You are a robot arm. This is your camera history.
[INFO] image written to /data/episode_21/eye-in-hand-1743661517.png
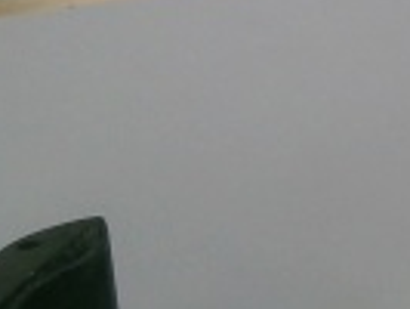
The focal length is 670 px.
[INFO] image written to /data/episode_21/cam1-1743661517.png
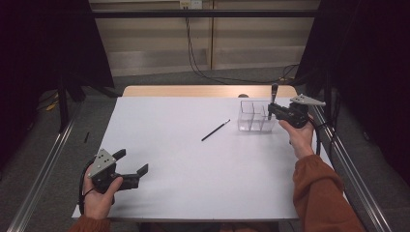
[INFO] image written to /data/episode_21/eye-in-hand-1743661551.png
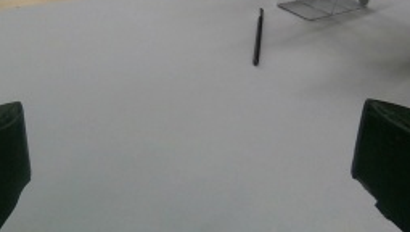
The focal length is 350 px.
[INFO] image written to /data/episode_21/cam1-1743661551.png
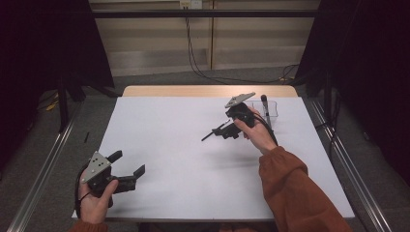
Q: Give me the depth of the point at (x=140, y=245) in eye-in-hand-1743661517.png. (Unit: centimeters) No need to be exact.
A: 25 centimeters, roughly.
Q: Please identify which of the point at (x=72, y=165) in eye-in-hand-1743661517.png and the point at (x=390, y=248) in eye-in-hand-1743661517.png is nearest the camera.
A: It's the point at (x=390, y=248) in eye-in-hand-1743661517.png.
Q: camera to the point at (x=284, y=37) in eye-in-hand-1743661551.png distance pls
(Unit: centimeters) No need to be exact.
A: Its depth is about 40 centimeters.
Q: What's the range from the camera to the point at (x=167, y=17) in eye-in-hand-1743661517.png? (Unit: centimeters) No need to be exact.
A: Around 42 centimeters.
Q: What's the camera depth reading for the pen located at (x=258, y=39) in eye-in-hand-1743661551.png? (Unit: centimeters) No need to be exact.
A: It's 38 centimeters away.
